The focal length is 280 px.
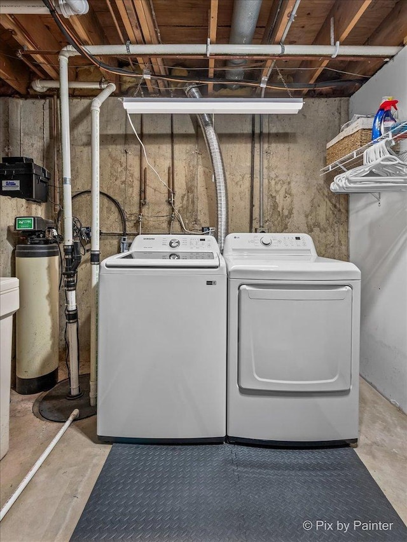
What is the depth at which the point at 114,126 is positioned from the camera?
254 centimetres

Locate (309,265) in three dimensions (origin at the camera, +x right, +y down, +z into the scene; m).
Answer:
(0.58, -0.03, 1.53)

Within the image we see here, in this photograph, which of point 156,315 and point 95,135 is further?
point 95,135

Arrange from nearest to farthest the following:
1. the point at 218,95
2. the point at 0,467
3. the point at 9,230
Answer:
the point at 0,467 → the point at 9,230 → the point at 218,95

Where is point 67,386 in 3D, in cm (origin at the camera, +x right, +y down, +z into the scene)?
(-105, 89, 217)

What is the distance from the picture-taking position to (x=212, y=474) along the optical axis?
4.52ft

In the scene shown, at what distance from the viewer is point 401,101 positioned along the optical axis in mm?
1868

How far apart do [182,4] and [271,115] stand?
1091mm

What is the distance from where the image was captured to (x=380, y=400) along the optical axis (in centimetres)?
201

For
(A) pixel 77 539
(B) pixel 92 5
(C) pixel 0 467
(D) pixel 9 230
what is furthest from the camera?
(D) pixel 9 230

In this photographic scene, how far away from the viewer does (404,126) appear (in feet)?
5.42

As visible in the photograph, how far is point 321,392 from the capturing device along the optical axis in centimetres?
153

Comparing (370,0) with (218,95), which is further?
(218,95)

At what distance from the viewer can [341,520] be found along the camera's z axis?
1.17m

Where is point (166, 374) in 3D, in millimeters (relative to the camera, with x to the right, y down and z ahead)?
(-200, 568, 1537)

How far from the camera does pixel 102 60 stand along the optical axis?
82.8 inches

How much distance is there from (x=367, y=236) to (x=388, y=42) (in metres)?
1.32

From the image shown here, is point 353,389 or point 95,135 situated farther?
point 95,135

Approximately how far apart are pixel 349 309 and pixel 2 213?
237 cm

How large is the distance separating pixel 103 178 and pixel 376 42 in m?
2.33

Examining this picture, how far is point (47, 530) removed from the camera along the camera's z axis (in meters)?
1.12

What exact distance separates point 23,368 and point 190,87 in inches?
98.1

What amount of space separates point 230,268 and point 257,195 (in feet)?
4.18
